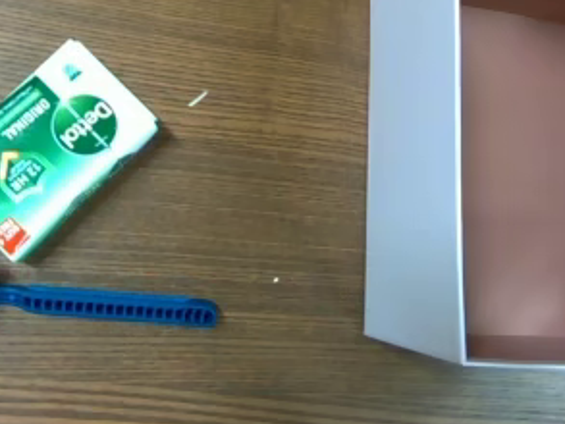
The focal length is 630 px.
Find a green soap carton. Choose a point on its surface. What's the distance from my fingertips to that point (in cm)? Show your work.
Where the fingertips would meet: pixel (271, 348), depth: about 9.5 cm
Green soap carton: pixel (18, 172), depth: about 26.4 cm
Forward = object depth - fingertip depth = 26.4 - 9.5 = 16.9 cm
Right of the fingertips: about -10.9 cm
Down from the fingertips: about -1.5 cm
Distance = sqrt(forward^2 + right^2 + down^2) = sqrt(16.9^2 + (-10.9)^2 + (-1.5)^2) = 20.2 cm
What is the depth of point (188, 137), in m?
0.313
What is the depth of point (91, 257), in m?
0.290
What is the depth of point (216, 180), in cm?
31.2
